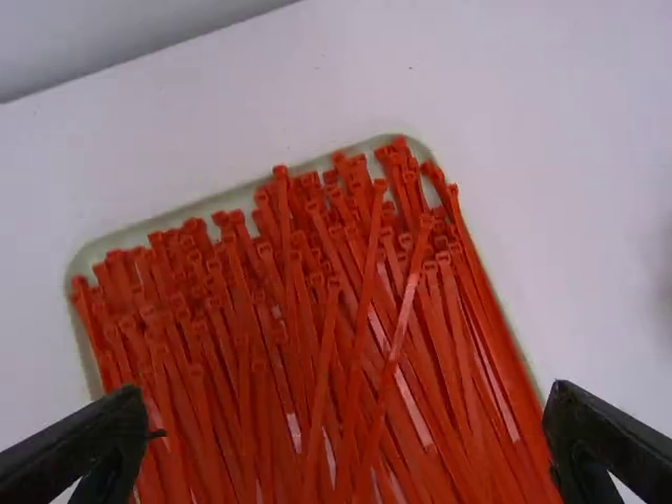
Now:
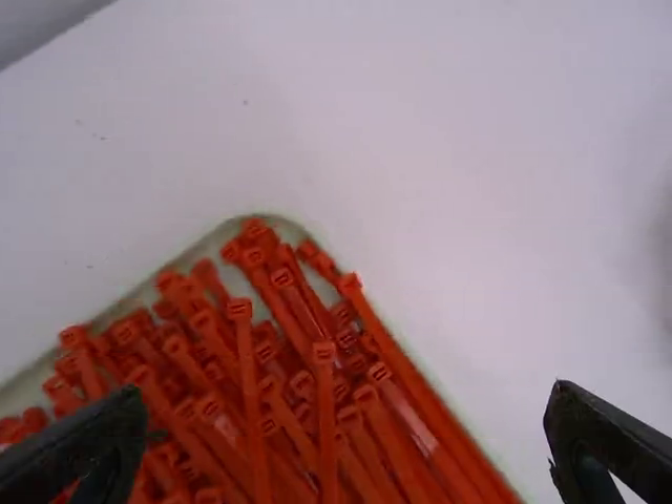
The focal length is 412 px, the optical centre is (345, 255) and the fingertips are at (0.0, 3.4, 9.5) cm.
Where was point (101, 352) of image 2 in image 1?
[292, 186]
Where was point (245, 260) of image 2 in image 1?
[390, 158]
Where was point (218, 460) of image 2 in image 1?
[344, 266]
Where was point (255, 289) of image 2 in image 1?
[391, 179]
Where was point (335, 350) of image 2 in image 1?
[432, 223]
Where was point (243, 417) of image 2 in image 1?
[366, 246]
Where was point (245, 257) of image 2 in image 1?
[390, 156]
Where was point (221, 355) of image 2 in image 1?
[361, 210]
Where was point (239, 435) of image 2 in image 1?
[361, 255]
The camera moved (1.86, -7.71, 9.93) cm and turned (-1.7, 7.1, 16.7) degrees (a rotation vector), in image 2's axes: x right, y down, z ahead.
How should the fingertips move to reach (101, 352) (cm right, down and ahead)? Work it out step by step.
In image 1: (292, 186)
Lens distortion: small
Without the rotation = (292, 186) rotated by (1.7, -7.1, -16.7) degrees = (219, 198)
Disparity in y = 198 - 352 = -154 px
Pixels from centre = 198 - 255 = -57 px
Depth = (focal length · move down - pixels from centre · move ahead) / disparity = (412 · (-7.71) - (-57) · 9.93) / (-154) = (-3176.52 - (-566.01)) / (-154) = -2610.51 / (-154) = 17.0 cm
Right of the camera = (x - centre x) · depth / focal length = (101 - 345) · 17.0 / 412 = -10.1 cm
Down from the camera = (y - centre y) · depth / focal length = (352 - 255) · 17.0 / 412 = 4.0 cm
From the fingertips = (right, down, depth) - fingertips = (-10.1, 4.0, 17.0) - (0.0, 3.4, 9.5) = (-10.1, 0.6, 7.5) cm
Is that point where the fingertips would close? no
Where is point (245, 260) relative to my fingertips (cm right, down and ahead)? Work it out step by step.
In image 1: (390, 158)
Lens distortion: small
Without the rotation = (390, 158) rotated by (1.7, -7.1, -16.7) degrees = (308, 144)
Disparity in y = 144 - 260 = -116 px
Pixels from centre = 144 - 255 = -111 px
Depth = (focal length · move down - pixels from centre · move ahead) / disparity = (412 · (-7.71) - (-111) · 9.93) / (-116) = (-3176.52 - (-1102.23)) / (-116) = -2074.29 / (-116) = 17.9 cm
Right of the camera = (x - centre x) · depth / focal length = (245 - 345) · 17.9 / 412 = -4.3 cm
Down from the camera = (y - centre y) · depth / focal length = (260 - 255) · 17.9 / 412 = 0.2 cm
From the fingertips = (right, down, depth) - fingertips = (-4.3, 0.2, 17.9) - (0.0, 3.4, 9.5) = (-4.3, -3.2, 8.4) cm
Is that point where the fingertips would close? no
